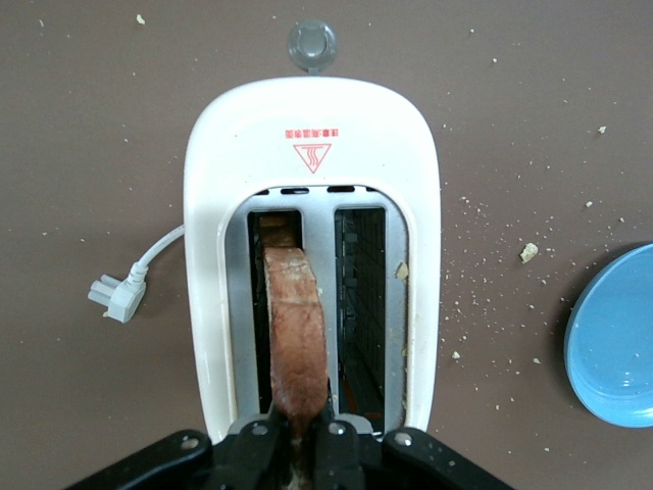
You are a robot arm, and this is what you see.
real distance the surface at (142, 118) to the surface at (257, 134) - 19 centimeters.
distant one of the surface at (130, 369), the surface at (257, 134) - The surface at (130, 369).
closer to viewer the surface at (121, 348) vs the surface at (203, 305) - The surface at (203, 305).
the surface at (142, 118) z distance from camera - 32 centimeters.
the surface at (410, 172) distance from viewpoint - 19 centimeters.
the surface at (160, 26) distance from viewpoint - 30 centimeters.
